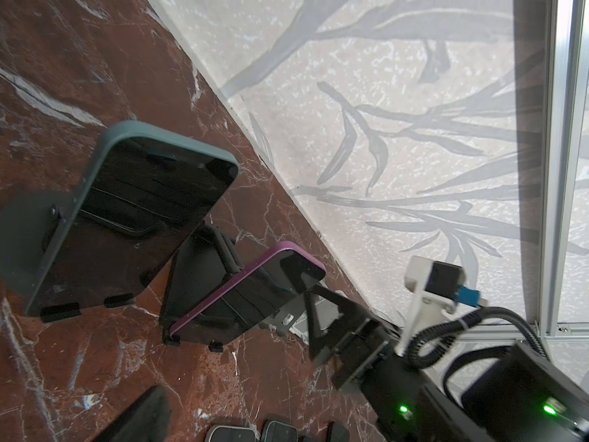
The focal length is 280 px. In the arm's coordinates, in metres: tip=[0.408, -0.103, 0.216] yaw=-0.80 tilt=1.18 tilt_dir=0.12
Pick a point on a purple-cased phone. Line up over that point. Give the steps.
Purple-cased phone: at (253, 288)
Where the gripper would land: (56, 380)
Offset right in the image ~ 0.088 m
Offset up in the image ~ 0.065 m
Image right, in the arm's axes = (cos(yaw), sin(yaw)) = (cos(-0.80), sin(-0.80)) = (0.697, -0.717)
Image up, in the arm's axes = (-sin(yaw), cos(yaw)) = (0.717, 0.697)
Move = offset right * image right + offset up * image up = 0.088 * (0.697, -0.717) + 0.065 * (0.717, 0.697) = (0.108, -0.018) m
Goal = tip + move = (0.408, -0.103) + (0.108, -0.018) = (0.516, -0.121) m
Distance to move = sqrt(0.108**2 + (-0.018)**2) = 0.109 m
Already lined up (within 0.02 m)? 0.109 >= 0.02, so no
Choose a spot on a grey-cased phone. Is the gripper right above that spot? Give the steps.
Grey-cased phone: at (138, 221)
Where the gripper would land: (56, 380)
Offset right in the image ~ -0.022 m (measured in the arm's xy plane; from this camera angle, the point appears right of the landing spot)
Offset up in the image ~ 0.078 m
Image right, in the arm's axes = (cos(yaw), sin(yaw)) = (cos(-0.80), sin(-0.80)) = (0.697, -0.717)
Image up, in the arm's axes = (-sin(yaw), cos(yaw)) = (0.717, 0.697)
Move = offset right * image right + offset up * image up = -0.022 * (0.697, -0.717) + 0.078 * (0.717, 0.697) = (0.041, 0.070) m
Goal = tip + move = (0.408, -0.103) + (0.041, 0.070) = (0.449, -0.033) m
Distance to move = sqrt(0.041**2 + 0.070**2) = 0.081 m
Lined up (within 0.02 m)? 0.081 >= 0.02, so no
